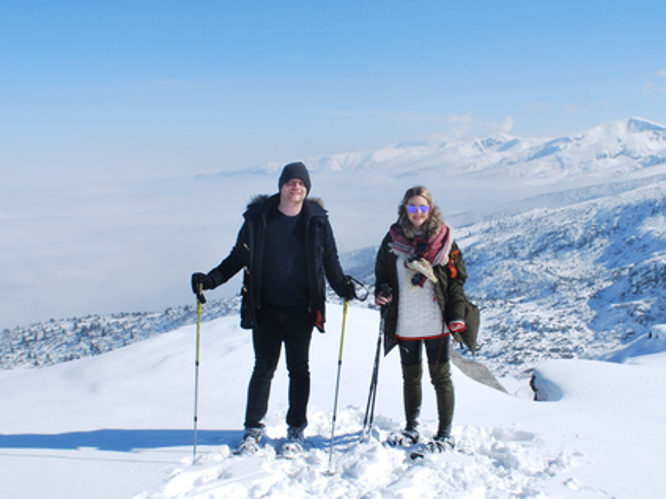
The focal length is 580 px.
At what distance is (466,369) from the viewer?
13.9 m

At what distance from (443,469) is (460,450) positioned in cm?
63

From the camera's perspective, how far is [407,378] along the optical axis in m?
6.43

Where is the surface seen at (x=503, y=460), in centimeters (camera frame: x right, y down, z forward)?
(181, 225, 605)

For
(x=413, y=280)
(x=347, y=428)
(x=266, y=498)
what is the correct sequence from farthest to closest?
(x=347, y=428)
(x=413, y=280)
(x=266, y=498)

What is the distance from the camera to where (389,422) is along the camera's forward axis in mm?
7755

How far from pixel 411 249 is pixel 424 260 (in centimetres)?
18

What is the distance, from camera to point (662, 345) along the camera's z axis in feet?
68.8

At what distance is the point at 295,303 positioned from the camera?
626 cm

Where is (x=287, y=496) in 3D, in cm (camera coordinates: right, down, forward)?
(-41, 227, 531)

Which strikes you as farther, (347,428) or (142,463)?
(347,428)

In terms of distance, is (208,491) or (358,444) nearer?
(208,491)

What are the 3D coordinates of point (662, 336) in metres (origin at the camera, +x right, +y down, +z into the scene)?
(13.33, 3.55, 22.78)

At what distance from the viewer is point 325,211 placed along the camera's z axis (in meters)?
6.39

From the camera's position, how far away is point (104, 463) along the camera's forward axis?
20.2 ft

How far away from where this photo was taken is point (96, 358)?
11.2 meters

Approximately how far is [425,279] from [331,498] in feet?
7.79

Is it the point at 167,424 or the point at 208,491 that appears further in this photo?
the point at 167,424

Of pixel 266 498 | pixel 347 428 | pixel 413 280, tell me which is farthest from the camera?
pixel 347 428

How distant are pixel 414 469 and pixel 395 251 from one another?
2.24 m

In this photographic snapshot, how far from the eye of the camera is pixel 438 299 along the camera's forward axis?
6.21 m

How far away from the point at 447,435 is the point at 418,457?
1.87 ft

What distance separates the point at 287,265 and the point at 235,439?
7.45 ft
